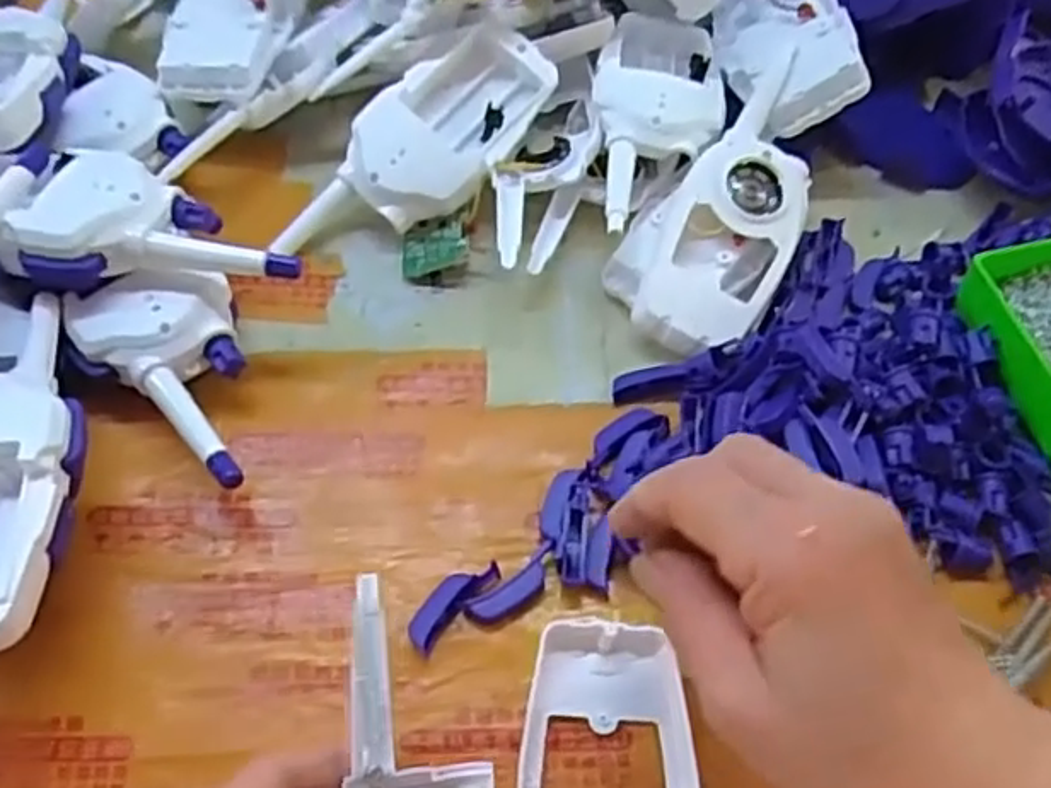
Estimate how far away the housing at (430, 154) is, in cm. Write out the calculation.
Endpoints: (514, 30), (291, 253)
Actual size ≈ 15.0 cm
Size in pixels = √((514 − 291)² + (253 − 30)²) = 315 px
Focal length ≈ 980 px
Depth = focal length × actual size ÷ size in pixels = 980 × 15.0 ÷ 315 = 46.7 cm
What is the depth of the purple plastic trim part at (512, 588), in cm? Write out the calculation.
Endpoints: (467, 617), (552, 551)
Actual size ≈ 4.1 cm
Size in pixels = √((552 − 467)² + (617 − 551)²) = 108 px
Depth = focal length × actual size ÷ size in pixels = 980 × 4.1 ÷ 108 = 37.2 cm
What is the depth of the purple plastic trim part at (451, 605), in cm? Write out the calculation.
Endpoints: (494, 560), (412, 646)
Actual size ≈ 4.4 cm
Size in pixels = √((494 − 412)² + (646 − 560)²) = 119 px
Depth = focal length × actual size ÷ size in pixels = 980 × 4.4 ÷ 119 = 36.2 cm
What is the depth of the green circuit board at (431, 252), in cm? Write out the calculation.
Endpoints: (433, 219), (433, 280)
Actual size ≈ 2.9 cm
Size in pixels = 280 − 219 = 61 px
Depth = focal length × actual size ÷ size in pixels = 980 × 2.9 ÷ 61 = 46.6 cm
